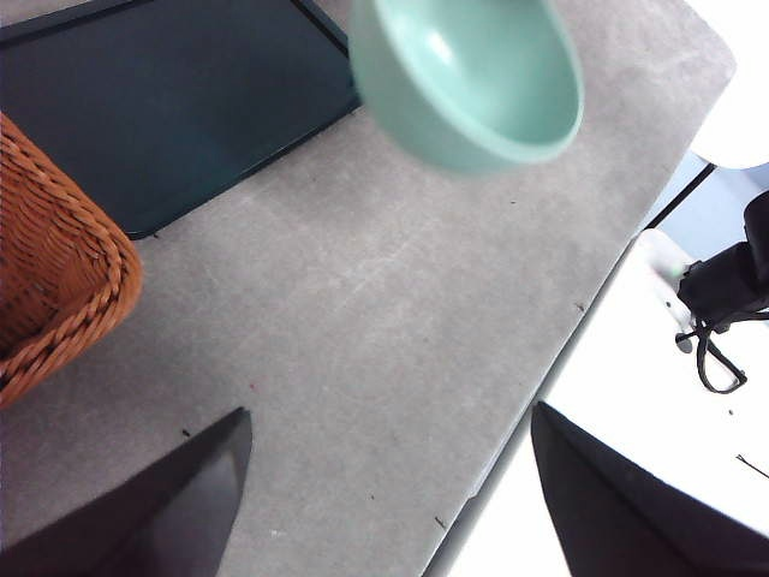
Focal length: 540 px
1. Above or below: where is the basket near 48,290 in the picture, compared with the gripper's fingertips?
The basket near 48,290 appears above the gripper's fingertips in the picture.
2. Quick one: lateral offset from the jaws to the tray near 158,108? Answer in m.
That's 0.159 m to the left.
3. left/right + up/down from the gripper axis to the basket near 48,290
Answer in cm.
The gripper should go 18.2 cm to the left and 3.1 cm down.
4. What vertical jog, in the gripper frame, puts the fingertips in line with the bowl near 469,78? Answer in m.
For the arm to point straight at the bowl near 469,78, its up/down shift in the gripper's frame is 0.075 m up.
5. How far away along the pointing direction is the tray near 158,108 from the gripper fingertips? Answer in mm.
283 mm more.
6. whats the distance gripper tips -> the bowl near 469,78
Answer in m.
It measures 0.302 m.
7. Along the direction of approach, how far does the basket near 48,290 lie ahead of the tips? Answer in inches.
Something like 6.5 in.
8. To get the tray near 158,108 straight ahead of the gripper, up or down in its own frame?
In the tool frame, the vertical direction toward the tray near 158,108 is up.
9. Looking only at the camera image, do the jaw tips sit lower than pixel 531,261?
Yes.
